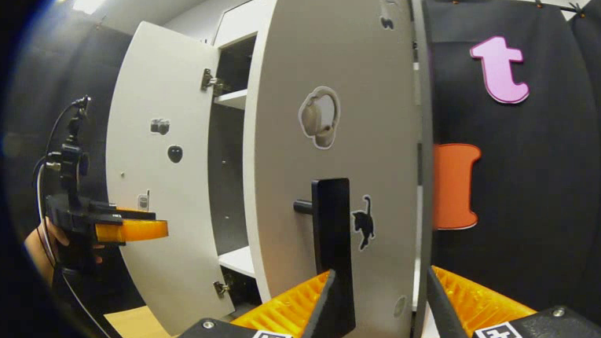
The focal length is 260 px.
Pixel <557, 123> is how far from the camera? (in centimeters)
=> Somewhere near 39.4 centimeters.
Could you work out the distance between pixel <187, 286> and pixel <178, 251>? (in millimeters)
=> Looks like 105 millimeters.
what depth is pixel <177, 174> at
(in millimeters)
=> Roughly 514 millimeters from the viewpoint.
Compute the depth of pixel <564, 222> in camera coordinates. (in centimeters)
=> Close to 37.3 centimeters.
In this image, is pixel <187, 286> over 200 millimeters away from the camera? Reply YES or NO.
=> YES
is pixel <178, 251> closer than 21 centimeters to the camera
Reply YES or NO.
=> NO
